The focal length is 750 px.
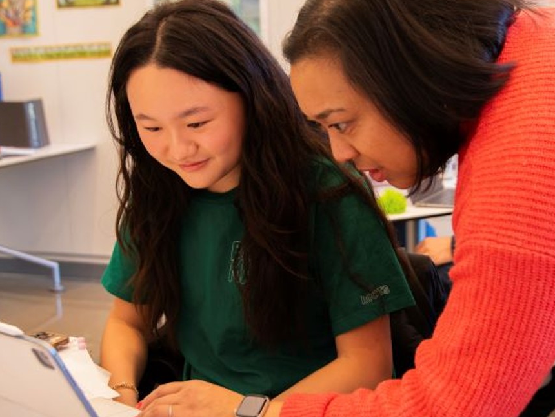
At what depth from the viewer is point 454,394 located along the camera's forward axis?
30.6 inches

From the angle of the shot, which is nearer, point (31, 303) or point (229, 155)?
point (229, 155)

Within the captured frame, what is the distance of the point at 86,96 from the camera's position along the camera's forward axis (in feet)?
13.8

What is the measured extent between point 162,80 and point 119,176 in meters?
0.34

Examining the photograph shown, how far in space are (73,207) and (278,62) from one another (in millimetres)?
3273

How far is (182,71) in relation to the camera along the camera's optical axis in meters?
1.18

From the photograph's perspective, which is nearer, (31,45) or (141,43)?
(141,43)

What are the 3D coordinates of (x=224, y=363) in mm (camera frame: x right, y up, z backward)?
(-96, -279, -1347)

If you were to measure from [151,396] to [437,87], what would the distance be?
63cm

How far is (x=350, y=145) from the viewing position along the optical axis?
3.00 feet

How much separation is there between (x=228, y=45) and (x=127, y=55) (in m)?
0.18

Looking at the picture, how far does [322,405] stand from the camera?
3.00ft

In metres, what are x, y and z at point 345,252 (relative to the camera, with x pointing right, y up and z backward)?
(0.11, -0.07, -1.25)

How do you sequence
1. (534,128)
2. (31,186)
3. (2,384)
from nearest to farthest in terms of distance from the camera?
(534,128), (2,384), (31,186)

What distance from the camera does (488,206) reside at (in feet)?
2.41

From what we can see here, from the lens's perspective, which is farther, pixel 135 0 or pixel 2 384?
pixel 135 0

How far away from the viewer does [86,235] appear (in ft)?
14.2

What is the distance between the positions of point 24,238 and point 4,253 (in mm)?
343

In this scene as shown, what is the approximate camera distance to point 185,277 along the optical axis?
1.42 m

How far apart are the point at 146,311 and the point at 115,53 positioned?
516 mm

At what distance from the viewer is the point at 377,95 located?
83cm

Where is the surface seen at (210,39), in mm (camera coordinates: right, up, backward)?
(-109, 271, -1198)

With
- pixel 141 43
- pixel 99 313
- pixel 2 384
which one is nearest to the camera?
pixel 2 384
